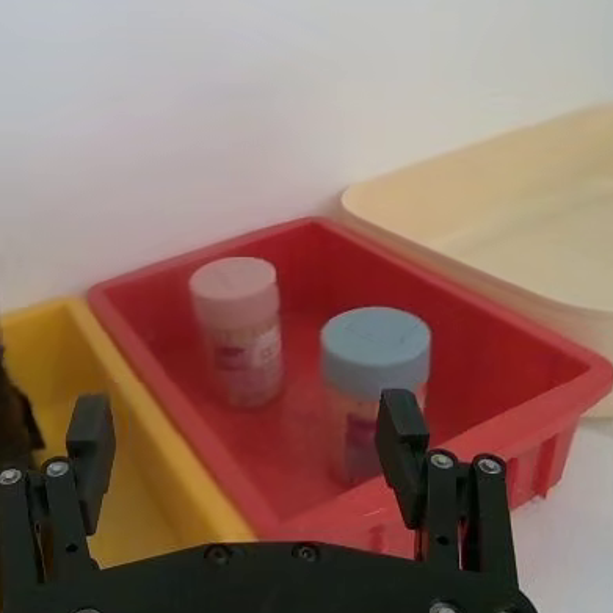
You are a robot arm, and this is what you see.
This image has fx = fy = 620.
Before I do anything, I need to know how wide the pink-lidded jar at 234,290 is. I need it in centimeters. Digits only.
4.5
